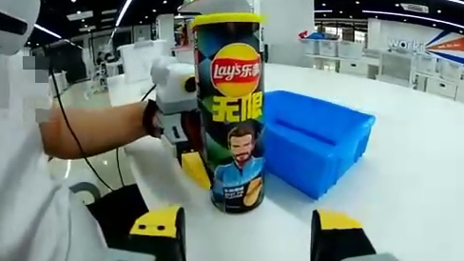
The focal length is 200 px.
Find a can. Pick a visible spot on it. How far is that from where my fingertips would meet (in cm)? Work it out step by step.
Where the fingertips would meet: at (267, 196), depth ≈ 12.8 cm
Can: at (228, 44), depth ≈ 14.8 cm
Ahead = object depth - fingertip depth = 14.8 - 12.8 = 2.0 cm
Right of the fingertips ≈ -2.8 cm
Down from the fingertips ≈ -10.9 cm
Total distance = sqrt(ahead^2 + right^2 + down^2) = sqrt(2.0^2 + (-2.8)^2 + (-10.9)^2) = 11.4 cm
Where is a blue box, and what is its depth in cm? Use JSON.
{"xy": [315, 137], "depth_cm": 37.5}
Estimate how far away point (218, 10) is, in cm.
145.2
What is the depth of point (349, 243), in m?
0.065
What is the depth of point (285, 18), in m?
2.842
